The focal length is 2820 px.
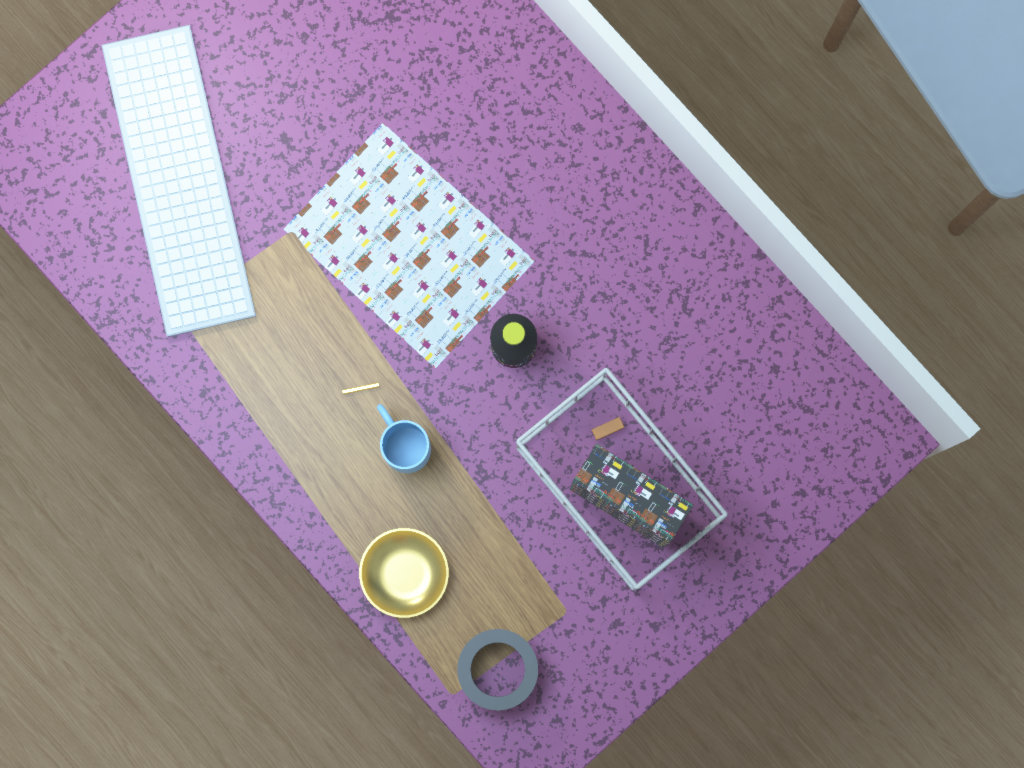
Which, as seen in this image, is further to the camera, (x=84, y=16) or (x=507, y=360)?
(x=84, y=16)

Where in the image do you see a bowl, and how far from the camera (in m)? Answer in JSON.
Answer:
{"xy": [403, 572], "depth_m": 4.002}

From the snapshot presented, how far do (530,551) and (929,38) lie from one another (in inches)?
41.39

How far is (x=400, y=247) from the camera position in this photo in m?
4.050

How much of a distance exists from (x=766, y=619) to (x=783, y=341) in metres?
0.838

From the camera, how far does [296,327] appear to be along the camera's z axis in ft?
13.252

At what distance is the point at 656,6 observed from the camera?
483.7cm

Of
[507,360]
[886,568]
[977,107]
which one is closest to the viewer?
[507,360]

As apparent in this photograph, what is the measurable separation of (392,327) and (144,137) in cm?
44.9

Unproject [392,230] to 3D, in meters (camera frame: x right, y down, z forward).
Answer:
(-0.172, -0.220, 4.053)

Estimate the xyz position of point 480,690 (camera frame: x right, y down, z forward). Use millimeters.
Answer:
(-44, 429, 3954)

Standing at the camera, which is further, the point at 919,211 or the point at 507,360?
the point at 919,211

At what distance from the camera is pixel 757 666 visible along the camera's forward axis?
15.525 feet

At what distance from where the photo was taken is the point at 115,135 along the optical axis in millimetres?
4066

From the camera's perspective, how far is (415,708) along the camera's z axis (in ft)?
15.507

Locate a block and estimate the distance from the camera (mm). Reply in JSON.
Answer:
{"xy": [607, 428], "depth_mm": 4013}

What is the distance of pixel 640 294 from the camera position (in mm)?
4044

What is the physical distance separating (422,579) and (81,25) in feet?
4.478

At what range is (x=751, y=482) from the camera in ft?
13.185
